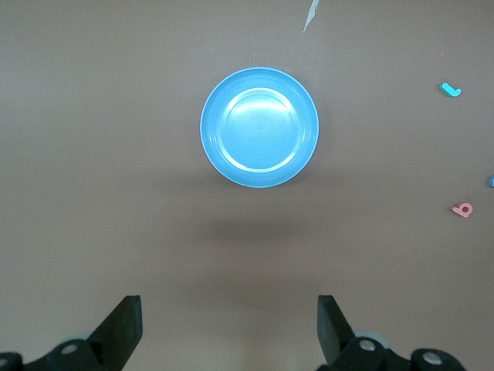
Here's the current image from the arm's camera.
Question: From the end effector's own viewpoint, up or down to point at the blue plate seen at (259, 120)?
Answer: Up

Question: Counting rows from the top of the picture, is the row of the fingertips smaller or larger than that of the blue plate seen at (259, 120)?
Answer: Larger

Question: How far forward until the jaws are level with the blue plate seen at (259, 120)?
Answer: 36.3 centimetres

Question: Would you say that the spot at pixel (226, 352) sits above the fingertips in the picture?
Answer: No

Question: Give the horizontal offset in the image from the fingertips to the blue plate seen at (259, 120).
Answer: 2.7 centimetres right

